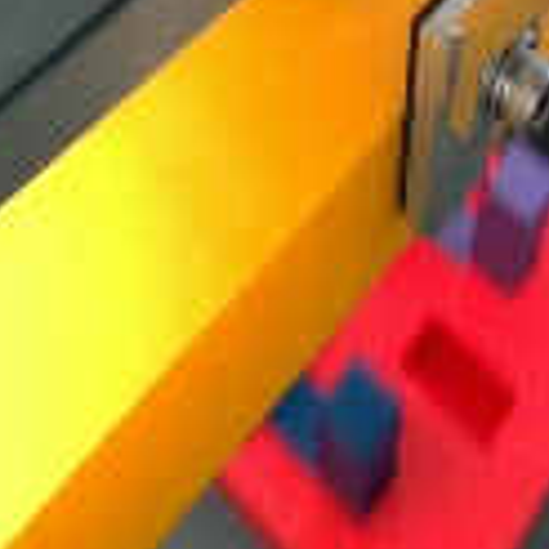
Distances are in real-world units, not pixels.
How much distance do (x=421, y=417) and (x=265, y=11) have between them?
26.0 cm

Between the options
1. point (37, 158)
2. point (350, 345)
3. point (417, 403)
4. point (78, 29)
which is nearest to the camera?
point (417, 403)

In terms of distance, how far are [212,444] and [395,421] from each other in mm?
196

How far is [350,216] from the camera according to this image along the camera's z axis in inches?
5.42

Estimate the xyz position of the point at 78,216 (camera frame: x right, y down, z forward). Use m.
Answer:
(-0.035, -0.008, 0.128)

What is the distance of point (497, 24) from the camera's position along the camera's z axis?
0.12m

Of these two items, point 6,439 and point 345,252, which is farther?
point 345,252

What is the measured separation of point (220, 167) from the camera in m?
0.13

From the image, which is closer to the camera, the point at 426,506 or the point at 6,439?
the point at 6,439

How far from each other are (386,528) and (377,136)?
9.85 inches

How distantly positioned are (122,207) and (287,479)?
0.27m

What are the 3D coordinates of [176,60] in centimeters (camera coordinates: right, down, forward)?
(-2.0, -3.3, 14.4)

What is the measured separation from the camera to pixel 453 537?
1.137 ft

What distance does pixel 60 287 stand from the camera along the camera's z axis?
0.398 ft

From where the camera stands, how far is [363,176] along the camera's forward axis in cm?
13.5

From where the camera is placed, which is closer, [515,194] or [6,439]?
[6,439]

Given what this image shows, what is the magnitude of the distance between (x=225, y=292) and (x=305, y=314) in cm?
2.7

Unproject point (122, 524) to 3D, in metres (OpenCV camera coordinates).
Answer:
(-0.026, 0.033, 0.124)

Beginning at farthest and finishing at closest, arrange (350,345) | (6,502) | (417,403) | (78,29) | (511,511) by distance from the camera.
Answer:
1. (78,29)
2. (350,345)
3. (417,403)
4. (511,511)
5. (6,502)

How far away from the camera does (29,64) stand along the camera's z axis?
1.873ft

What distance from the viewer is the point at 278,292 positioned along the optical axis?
0.13 metres

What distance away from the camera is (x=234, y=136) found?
0.442ft

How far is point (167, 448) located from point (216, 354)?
0.60 inches
